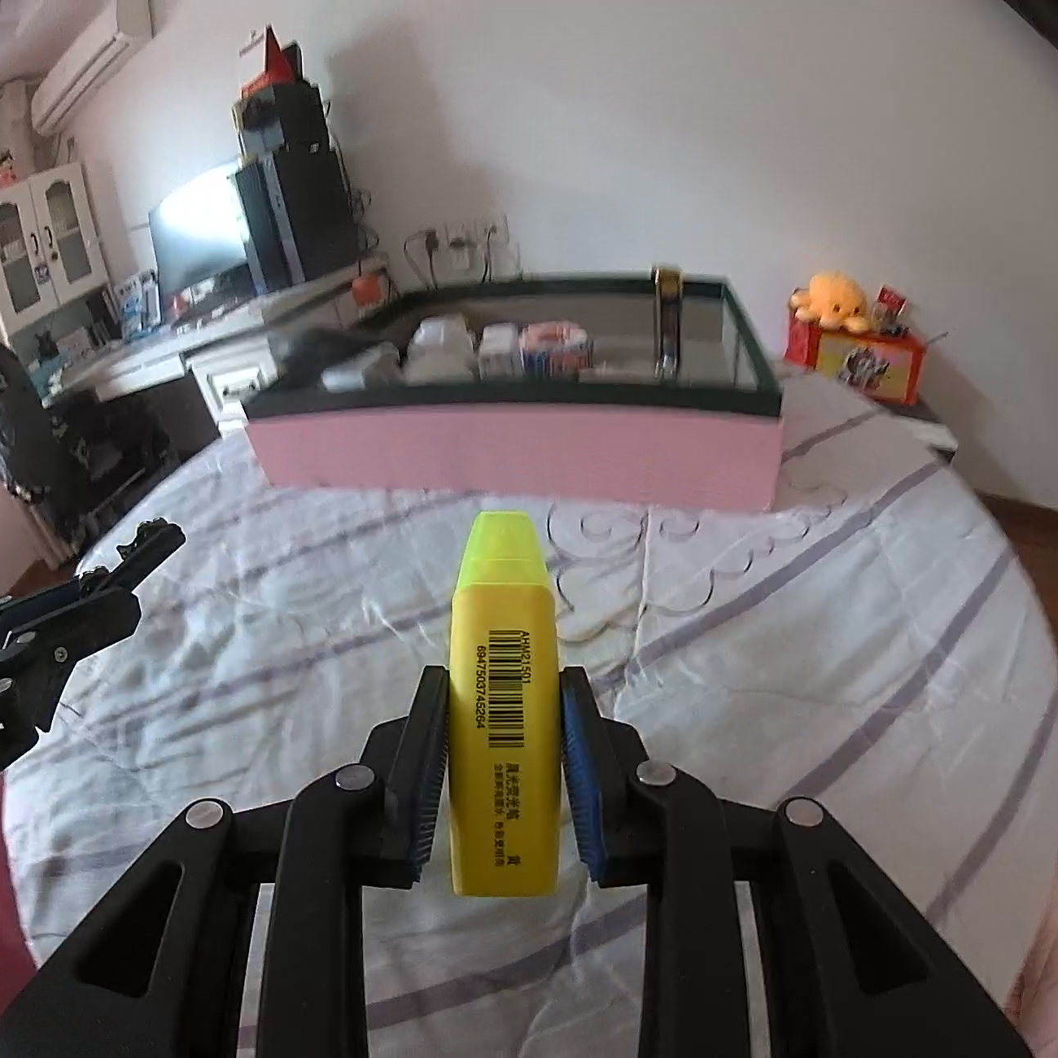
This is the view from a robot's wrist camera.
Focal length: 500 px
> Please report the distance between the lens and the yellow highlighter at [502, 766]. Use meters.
approximately 0.098 meters
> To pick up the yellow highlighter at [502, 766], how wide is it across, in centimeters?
approximately 2.4 centimeters
